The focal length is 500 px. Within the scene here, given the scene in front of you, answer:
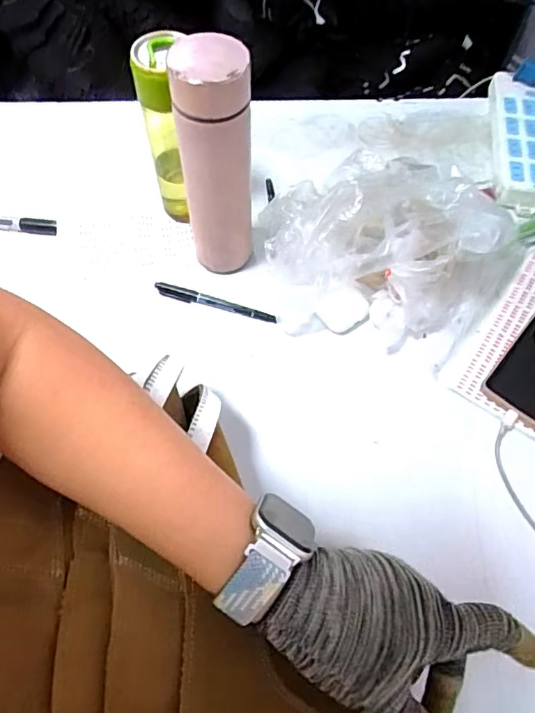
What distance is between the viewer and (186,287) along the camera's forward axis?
1.806 feet

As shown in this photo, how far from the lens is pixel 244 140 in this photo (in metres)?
0.414

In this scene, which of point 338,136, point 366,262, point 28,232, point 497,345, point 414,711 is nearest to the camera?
point 414,711

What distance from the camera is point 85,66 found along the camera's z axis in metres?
1.563

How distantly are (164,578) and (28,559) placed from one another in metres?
0.080

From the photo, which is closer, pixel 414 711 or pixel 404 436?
pixel 414 711

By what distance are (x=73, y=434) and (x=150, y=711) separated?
0.163 metres

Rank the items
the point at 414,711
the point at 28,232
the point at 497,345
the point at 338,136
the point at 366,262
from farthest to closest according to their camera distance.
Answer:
the point at 338,136, the point at 28,232, the point at 497,345, the point at 366,262, the point at 414,711

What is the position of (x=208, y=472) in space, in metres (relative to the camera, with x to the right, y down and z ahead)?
(-0.034, 0.067, 0.289)

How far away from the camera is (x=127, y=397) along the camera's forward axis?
0.283 metres

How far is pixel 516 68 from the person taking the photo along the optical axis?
0.722m

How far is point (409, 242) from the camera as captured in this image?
1.549ft

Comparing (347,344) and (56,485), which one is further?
(347,344)

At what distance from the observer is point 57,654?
28.1cm

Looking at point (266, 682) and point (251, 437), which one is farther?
point (251, 437)

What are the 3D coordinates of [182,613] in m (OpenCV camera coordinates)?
(-0.050, 0.150, 0.292)

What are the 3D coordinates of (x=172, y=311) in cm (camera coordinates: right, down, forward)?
(-10.5, -5.0, 55.3)

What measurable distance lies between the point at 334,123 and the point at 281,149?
8.3 centimetres

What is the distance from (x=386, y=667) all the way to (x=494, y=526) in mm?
238

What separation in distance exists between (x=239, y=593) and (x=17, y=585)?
13.0cm

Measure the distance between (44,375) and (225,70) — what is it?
0.845 feet

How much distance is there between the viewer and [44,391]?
0.261m

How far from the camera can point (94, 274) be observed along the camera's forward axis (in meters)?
0.569
